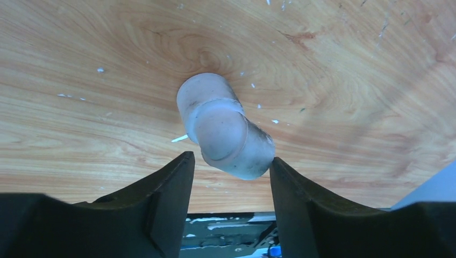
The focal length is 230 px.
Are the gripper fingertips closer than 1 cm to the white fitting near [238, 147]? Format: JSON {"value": false}
